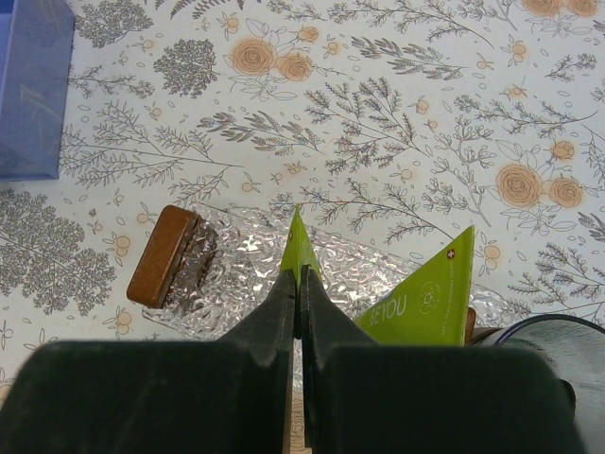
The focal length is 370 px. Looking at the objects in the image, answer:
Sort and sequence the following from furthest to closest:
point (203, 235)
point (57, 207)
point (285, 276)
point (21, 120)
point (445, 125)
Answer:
point (445, 125)
point (57, 207)
point (21, 120)
point (203, 235)
point (285, 276)

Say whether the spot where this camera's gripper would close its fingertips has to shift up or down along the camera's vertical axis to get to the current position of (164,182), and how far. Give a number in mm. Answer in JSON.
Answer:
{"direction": "up", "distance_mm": 60}

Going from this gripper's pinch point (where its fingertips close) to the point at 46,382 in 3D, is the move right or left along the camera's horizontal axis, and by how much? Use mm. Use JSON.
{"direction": "left", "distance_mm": 21}

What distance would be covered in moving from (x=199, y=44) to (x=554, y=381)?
380mm

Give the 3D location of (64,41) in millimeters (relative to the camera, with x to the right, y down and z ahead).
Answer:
(-211, -168, 326)

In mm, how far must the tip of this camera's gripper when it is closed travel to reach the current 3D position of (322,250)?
148

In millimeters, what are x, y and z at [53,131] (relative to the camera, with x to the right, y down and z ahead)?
(-206, -82, 304)

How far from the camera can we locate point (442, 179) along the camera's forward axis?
31.5 cm

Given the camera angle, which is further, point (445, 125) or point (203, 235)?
point (445, 125)

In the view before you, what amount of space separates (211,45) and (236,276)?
216mm

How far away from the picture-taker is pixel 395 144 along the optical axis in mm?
322

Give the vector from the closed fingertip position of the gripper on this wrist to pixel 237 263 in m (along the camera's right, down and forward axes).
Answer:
(-0.050, 0.006, 0.143)

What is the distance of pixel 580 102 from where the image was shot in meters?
0.336

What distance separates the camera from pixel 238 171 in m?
0.312

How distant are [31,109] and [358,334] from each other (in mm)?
310

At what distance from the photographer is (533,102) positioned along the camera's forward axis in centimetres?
33.5

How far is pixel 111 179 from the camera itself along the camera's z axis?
1.010 feet

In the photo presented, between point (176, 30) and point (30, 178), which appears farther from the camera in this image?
point (176, 30)

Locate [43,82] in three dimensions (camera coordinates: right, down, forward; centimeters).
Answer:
(-20.6, -11.8, 29.1)

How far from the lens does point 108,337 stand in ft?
0.909

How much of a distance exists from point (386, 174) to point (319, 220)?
7.0 centimetres

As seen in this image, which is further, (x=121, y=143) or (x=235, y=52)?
(x=235, y=52)

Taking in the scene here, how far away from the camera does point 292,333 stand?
0.280 ft

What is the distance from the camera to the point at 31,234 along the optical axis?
0.968 ft

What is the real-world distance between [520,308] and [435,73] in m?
0.218

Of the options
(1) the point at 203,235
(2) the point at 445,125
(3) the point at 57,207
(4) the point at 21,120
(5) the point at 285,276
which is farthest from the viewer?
(2) the point at 445,125

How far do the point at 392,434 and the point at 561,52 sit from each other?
1.444 ft
